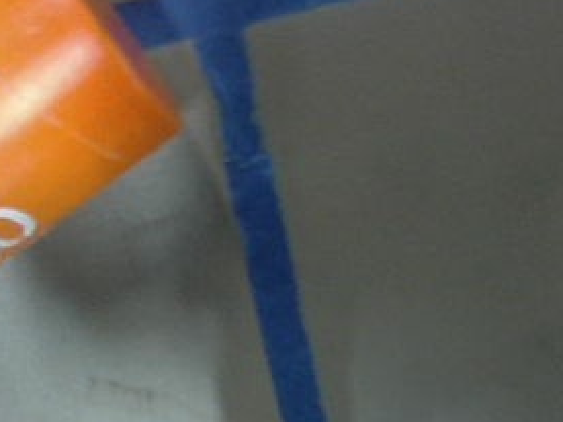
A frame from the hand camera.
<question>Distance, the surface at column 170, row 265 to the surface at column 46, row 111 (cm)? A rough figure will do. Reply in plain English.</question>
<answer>Best guess: 6 centimetres.</answer>
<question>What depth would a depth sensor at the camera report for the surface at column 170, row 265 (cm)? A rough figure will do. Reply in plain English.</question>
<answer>21 centimetres from the camera.</answer>
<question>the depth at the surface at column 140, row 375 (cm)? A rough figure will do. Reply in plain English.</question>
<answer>Its depth is about 21 centimetres.</answer>
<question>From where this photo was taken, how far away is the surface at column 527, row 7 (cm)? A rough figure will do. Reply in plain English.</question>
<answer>Depth: 20 centimetres.</answer>
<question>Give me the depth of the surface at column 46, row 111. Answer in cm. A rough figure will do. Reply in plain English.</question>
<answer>I'd say 15 centimetres.</answer>
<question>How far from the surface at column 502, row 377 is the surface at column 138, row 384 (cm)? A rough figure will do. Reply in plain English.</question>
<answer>I'd say 8 centimetres.</answer>
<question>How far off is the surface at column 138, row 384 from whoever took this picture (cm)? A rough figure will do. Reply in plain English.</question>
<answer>Roughly 21 centimetres.</answer>
